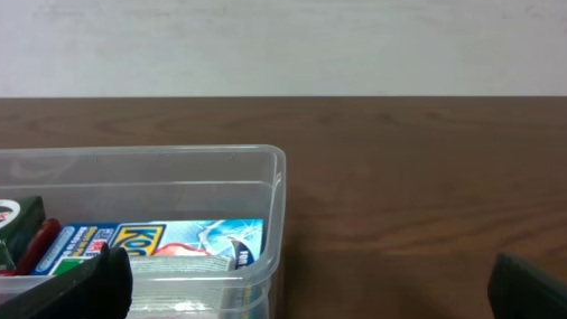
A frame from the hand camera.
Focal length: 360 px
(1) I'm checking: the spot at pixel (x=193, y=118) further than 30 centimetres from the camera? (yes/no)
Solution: Yes.
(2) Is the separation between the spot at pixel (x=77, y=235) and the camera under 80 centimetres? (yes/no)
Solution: Yes.
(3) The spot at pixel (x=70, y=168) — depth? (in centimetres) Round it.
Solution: 30
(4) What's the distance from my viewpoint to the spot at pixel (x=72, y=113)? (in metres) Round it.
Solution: 0.60
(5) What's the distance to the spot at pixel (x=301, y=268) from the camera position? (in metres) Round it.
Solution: 0.31
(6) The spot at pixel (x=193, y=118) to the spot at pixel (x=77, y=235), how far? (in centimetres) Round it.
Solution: 28
